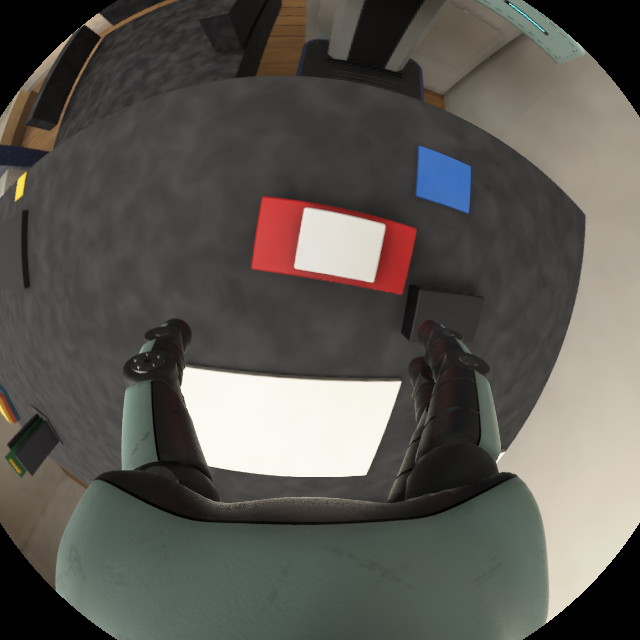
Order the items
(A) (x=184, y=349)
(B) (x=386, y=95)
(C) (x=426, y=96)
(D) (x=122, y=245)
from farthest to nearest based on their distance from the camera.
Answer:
1. (C) (x=426, y=96)
2. (D) (x=122, y=245)
3. (B) (x=386, y=95)
4. (A) (x=184, y=349)

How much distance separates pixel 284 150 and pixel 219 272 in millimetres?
134

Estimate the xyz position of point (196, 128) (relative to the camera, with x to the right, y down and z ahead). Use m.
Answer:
(-0.127, -0.197, 0.151)

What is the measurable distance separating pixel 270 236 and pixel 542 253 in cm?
37.9

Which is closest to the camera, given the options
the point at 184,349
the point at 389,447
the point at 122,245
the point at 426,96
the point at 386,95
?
the point at 184,349

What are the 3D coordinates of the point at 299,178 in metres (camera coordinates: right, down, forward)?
(-0.019, -0.130, 0.182)

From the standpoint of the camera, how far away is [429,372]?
5.40 inches

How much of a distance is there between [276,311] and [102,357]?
28.7 centimetres

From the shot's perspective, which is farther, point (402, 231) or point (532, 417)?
point (532, 417)

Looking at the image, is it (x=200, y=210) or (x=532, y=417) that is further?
(x=532, y=417)

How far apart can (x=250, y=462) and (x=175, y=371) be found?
11.23 inches

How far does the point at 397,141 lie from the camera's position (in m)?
0.172

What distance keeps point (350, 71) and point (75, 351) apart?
1110mm

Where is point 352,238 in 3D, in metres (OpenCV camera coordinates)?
(0.023, -0.057, 0.152)

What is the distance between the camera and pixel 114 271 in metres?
0.192

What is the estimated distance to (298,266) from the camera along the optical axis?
15.6 centimetres

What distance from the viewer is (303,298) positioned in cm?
22.1

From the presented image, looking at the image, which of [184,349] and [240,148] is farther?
[240,148]

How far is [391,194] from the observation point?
0.627 feet

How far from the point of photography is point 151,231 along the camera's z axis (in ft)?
0.603

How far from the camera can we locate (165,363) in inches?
3.22

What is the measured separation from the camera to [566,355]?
1.045ft

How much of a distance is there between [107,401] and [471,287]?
57.4 cm
